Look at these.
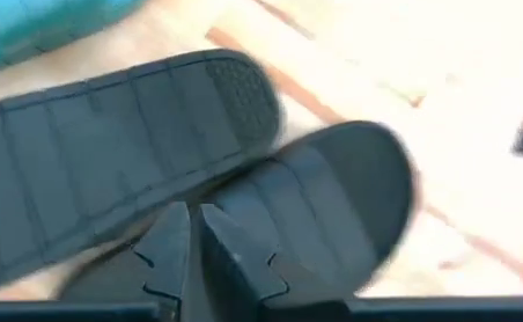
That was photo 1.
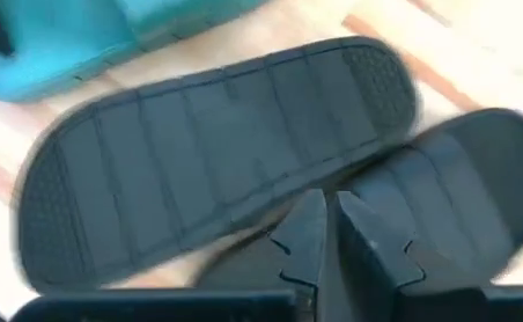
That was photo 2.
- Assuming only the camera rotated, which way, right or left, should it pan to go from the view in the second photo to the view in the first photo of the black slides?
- Right
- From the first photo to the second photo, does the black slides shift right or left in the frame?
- Right
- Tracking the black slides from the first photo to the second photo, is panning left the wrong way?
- Yes
